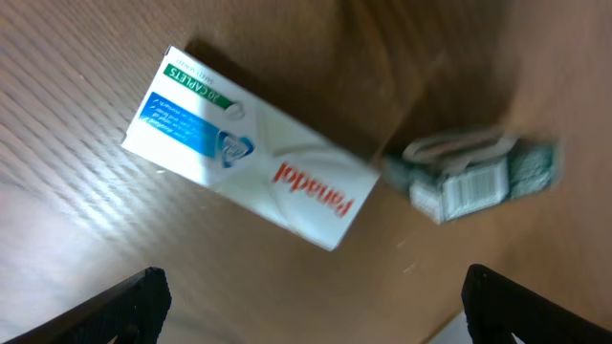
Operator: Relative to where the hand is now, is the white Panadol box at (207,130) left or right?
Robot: left
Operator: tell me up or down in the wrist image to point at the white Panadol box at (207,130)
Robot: up
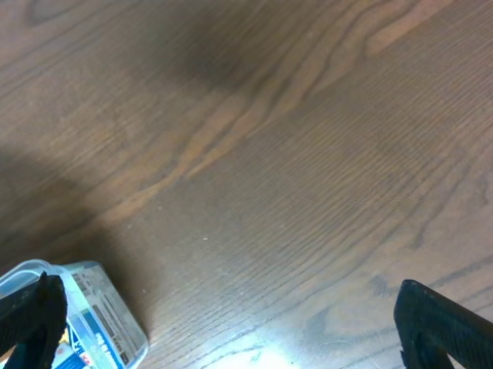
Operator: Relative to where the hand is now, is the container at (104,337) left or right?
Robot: left
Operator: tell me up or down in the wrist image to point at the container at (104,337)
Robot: down
